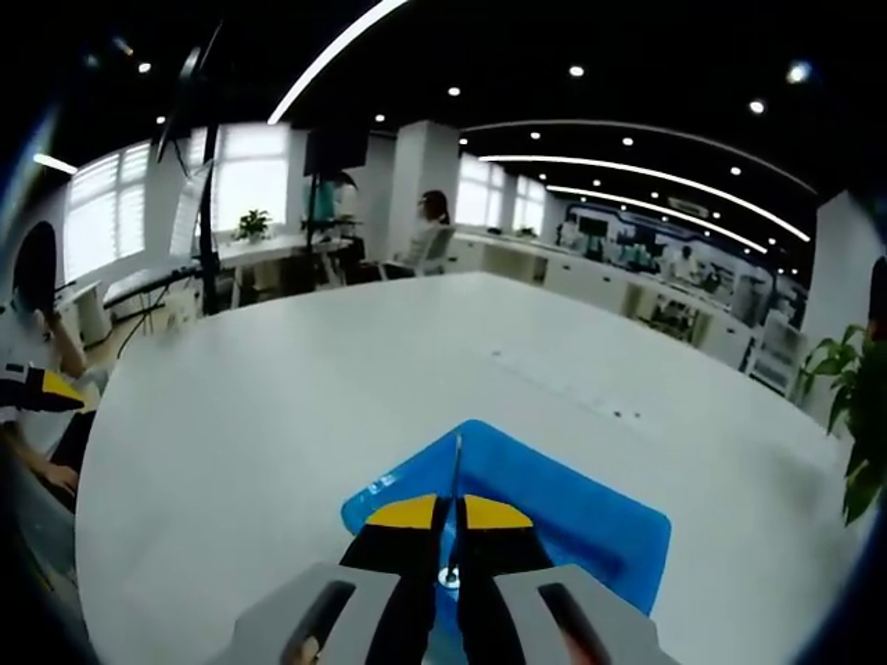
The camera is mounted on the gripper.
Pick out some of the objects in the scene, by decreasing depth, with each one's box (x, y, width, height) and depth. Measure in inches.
black monitor: [579, 218, 29, 19]; 180.3 in
black monitor: [635, 226, 22, 22]; 166.0 in
white cabinet: [446, 237, 39, 36]; 129.1 in
green potted plant: [234, 209, 36, 32]; 92.3 in
white cabinet: [545, 258, 83, 56]; 90.6 in
office chair: [378, 226, 78, 55]; 83.6 in
white desk: [219, 234, 126, 75]; 61.1 in
black monitor: [304, 126, 65, 50]; 52.9 in
blue plastic tray: [341, 420, 330, 217]; 5.7 in

